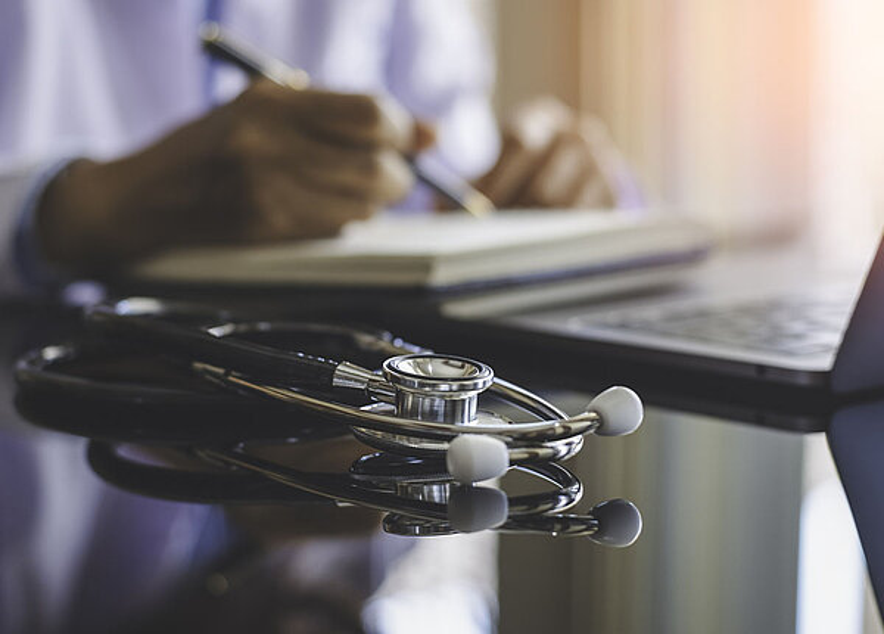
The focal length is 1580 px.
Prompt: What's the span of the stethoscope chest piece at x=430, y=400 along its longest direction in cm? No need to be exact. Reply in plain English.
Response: Lengthwise, the stethoscope chest piece at x=430, y=400 comes in at around 5 cm.

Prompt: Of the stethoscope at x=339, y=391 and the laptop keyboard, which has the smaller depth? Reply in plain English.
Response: Of the stethoscope at x=339, y=391 and the laptop keyboard, the lower depth value goes to the stethoscope.

